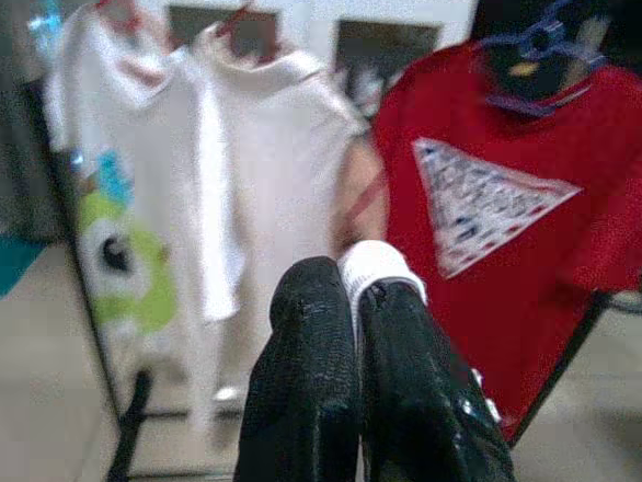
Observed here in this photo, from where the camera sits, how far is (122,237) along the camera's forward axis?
703 millimetres

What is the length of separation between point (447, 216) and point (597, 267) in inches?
7.85

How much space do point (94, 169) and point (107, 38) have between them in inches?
7.78

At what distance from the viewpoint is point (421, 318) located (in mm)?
73

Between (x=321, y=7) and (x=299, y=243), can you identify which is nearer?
(x=299, y=243)

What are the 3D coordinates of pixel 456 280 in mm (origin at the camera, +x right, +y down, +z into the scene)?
(210, 62, 690)

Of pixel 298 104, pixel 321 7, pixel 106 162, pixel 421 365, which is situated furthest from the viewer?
pixel 321 7

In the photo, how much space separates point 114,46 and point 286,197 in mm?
286

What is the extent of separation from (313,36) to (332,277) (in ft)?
3.23

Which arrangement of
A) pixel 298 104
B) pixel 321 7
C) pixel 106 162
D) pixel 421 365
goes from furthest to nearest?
pixel 321 7 > pixel 106 162 > pixel 298 104 > pixel 421 365

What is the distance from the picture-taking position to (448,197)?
2.078ft

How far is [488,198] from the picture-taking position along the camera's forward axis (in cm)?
60.3

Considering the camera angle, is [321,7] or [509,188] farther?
[321,7]

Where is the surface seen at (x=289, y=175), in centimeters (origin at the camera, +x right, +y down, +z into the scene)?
(-3.8, -8.0, 54.8)

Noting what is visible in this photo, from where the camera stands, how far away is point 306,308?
0.237 ft

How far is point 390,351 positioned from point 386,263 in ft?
0.09

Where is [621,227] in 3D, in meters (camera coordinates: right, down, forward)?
(0.369, -0.017, 0.546)

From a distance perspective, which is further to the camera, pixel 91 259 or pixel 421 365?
pixel 91 259

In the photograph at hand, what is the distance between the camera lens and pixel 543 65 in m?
0.56

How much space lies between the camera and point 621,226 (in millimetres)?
546

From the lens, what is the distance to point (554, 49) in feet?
1.80

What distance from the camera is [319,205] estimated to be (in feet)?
1.77

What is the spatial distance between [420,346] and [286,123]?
1.589 feet
